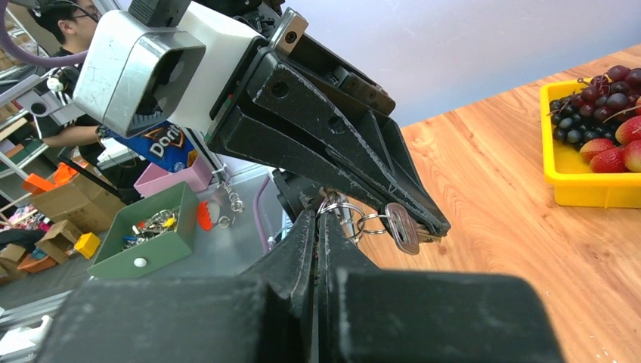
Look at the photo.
Q: Compute the depth of the key seen at (401, 228) in camera coordinates.
1) 88 mm
2) 50 mm
3) 153 mm
A: 3) 153 mm
Q: Is the surface at (455, 169) farther from the camera than the surface at (532, 218), or is it the other way around?
1) the surface at (532, 218)
2) the surface at (455, 169)
A: 2) the surface at (455, 169)
Q: From where this photo was taken, how far away is the surface at (100, 192)?
1) 4236 mm
2) 6907 mm
3) 2599 mm
A: 3) 2599 mm
